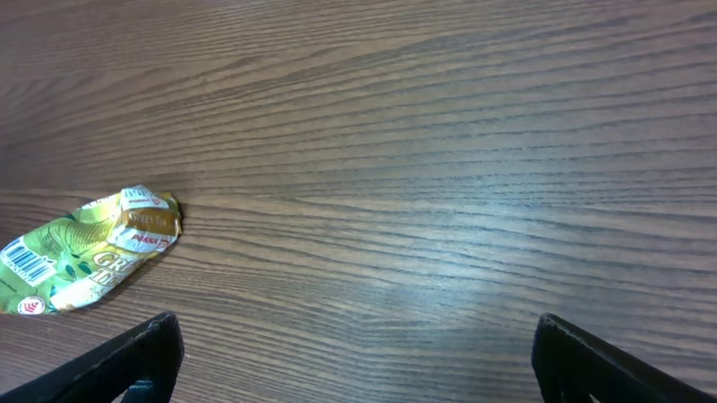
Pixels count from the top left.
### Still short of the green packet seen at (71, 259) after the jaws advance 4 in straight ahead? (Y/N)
Y

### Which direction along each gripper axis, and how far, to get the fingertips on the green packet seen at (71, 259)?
In the end effector's own frame, reaching the green packet seen at (71, 259) takes a move of 20.1 cm left, 7.2 cm down and 14.0 cm forward.

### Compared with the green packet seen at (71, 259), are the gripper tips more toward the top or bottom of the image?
The gripper tips are nearer the bottom of the image than the green packet seen at (71, 259).

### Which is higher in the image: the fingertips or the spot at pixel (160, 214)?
In the image, the spot at pixel (160, 214) appears higher than the fingertips.

